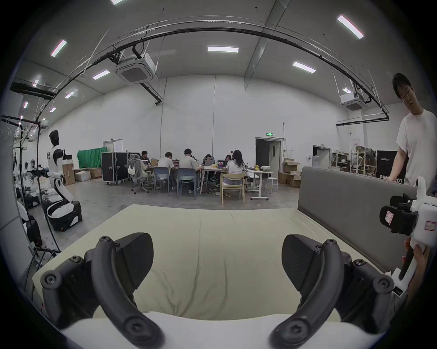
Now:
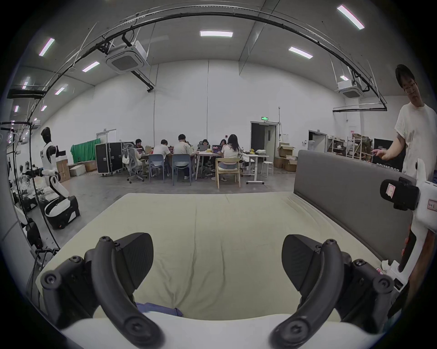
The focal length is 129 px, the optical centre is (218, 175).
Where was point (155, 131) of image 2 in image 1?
[161, 145]
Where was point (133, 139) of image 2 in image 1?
[140, 151]
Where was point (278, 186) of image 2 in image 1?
[282, 202]
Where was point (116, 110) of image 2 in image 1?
[124, 120]
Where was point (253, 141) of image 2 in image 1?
[257, 157]
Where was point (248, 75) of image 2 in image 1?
[253, 91]
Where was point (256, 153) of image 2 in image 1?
[261, 169]
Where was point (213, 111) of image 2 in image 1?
[219, 126]
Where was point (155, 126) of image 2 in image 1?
[161, 139]
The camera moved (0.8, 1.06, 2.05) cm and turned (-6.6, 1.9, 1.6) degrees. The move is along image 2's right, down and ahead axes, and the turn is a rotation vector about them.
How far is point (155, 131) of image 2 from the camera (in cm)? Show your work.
In image 1: (161, 145)
Lens distortion: too large to triangulate
Depth ≈ 543.0 cm
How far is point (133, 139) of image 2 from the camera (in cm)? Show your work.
In image 1: (140, 151)
Lens distortion: too large to triangulate
Depth ≈ 539.3 cm
